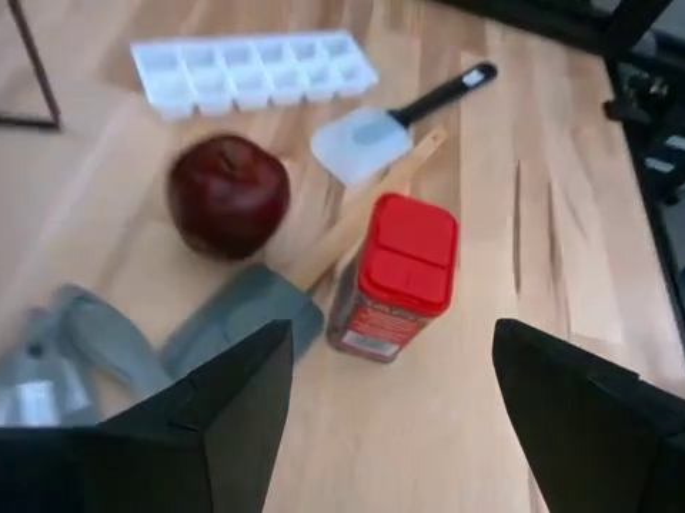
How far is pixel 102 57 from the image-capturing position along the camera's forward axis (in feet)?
1.240

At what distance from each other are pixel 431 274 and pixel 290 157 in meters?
0.181

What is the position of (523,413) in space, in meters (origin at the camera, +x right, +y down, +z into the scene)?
(0.035, 0.030, 0.088)

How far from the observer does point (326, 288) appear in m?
0.319

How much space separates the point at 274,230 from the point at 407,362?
4.89 inches

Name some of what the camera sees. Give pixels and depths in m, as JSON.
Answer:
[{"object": "red square tin", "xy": [393, 278], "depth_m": 0.234}]

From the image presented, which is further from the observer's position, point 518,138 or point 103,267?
point 518,138

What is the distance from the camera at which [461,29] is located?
1.763 feet

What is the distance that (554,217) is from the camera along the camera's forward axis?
40.8 centimetres

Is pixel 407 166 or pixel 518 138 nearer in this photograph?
pixel 407 166

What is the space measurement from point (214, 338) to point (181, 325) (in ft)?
0.078

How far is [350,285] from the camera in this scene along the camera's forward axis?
26.8 centimetres

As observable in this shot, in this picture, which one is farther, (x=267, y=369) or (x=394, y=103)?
(x=394, y=103)

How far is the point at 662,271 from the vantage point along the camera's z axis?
40.4cm

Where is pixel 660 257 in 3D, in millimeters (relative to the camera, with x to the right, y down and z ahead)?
(285, 1, 413)

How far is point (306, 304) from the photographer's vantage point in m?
0.297

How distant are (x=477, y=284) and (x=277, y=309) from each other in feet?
0.509

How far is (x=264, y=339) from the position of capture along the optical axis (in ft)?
0.298
